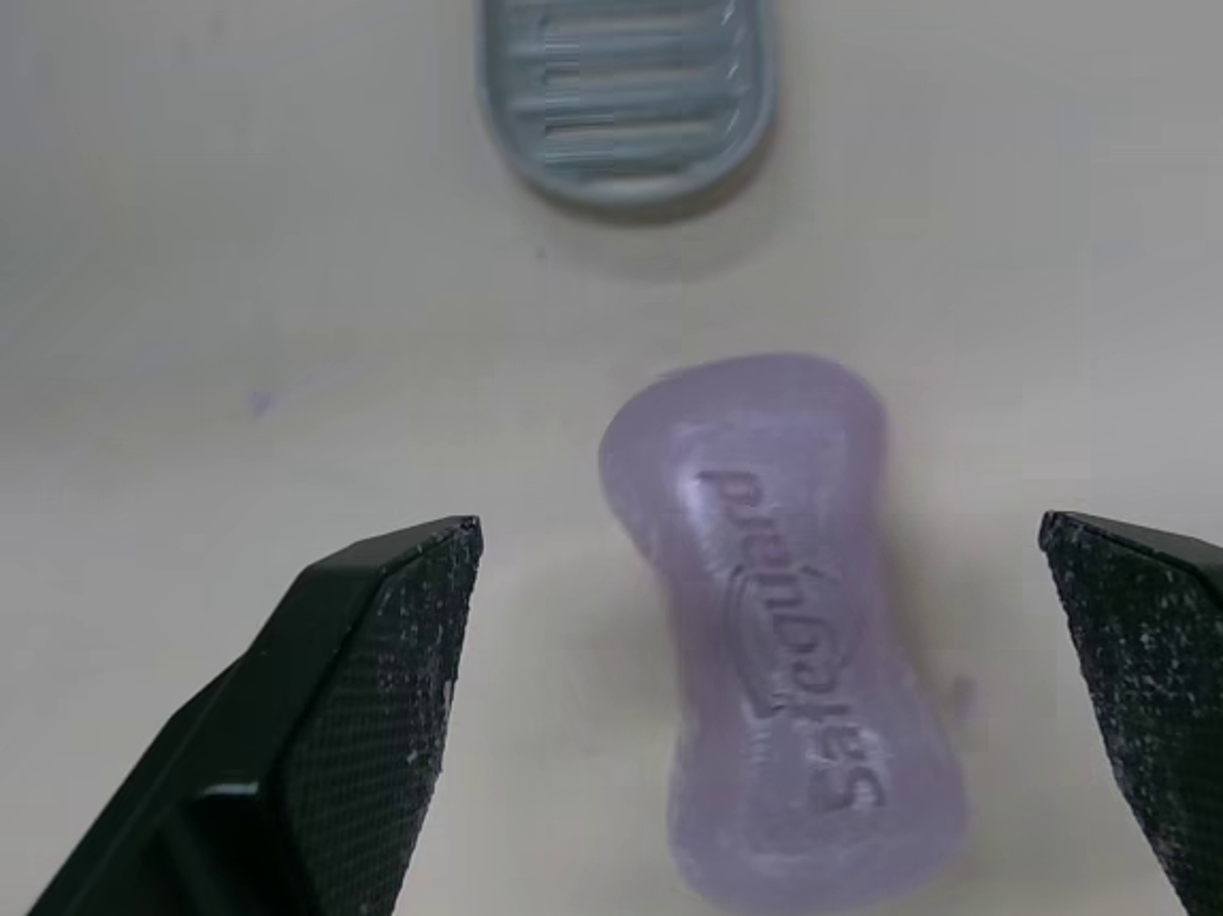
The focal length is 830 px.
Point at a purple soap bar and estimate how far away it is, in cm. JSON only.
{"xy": [817, 778], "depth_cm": 11.2}
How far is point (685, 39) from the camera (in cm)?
15.9
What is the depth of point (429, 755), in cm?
8.5
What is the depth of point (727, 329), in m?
0.148
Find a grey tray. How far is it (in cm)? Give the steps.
Location: (627, 79)
Edge pixels: (482, 88), (774, 88)
Size in the image = 774 − 482 = 292 px
Actual size ≈ 5.6 cm
Depth = focal length × actual size ÷ size in the image = 830 × 5.6 ÷ 292 = 15.9 cm
